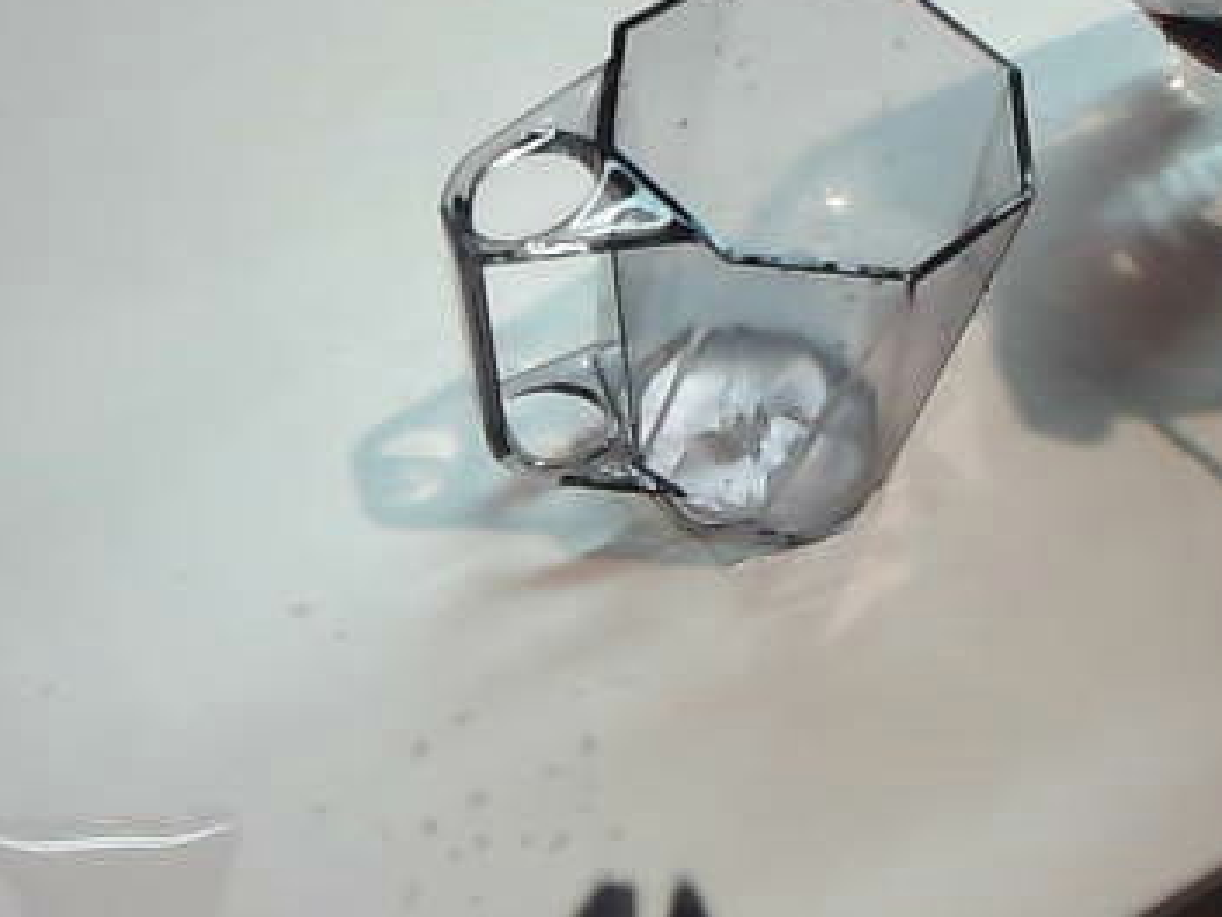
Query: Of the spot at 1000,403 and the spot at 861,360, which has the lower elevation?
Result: the spot at 1000,403
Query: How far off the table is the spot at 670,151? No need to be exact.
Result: about 0.08m
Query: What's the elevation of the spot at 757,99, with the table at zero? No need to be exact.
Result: about 0.08m
